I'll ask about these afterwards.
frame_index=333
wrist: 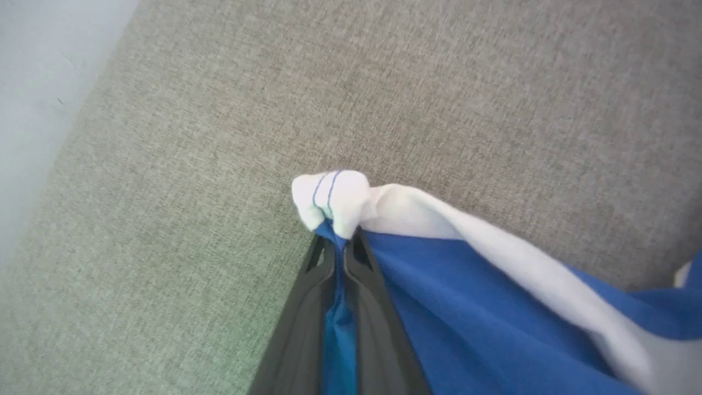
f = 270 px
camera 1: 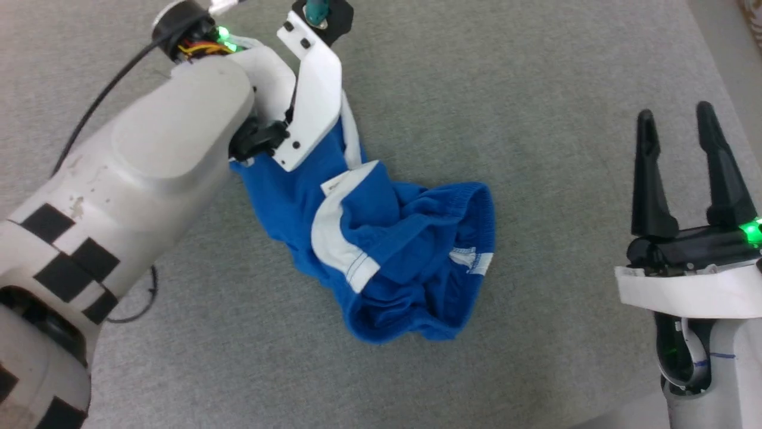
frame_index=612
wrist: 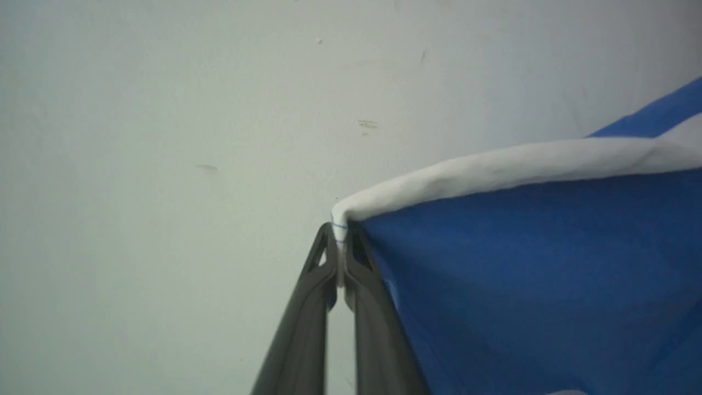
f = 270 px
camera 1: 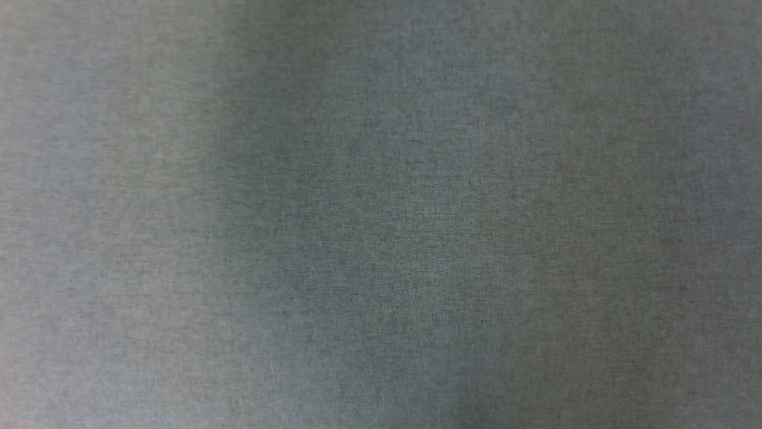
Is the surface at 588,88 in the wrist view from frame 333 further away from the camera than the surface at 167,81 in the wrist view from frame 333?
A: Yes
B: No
B
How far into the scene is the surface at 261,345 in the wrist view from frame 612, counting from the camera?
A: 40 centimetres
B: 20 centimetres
B
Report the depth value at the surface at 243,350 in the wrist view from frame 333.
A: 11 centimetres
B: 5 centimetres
A
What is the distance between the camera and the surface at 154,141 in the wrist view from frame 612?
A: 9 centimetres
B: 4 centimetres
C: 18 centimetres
C
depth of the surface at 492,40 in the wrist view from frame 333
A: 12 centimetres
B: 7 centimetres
A
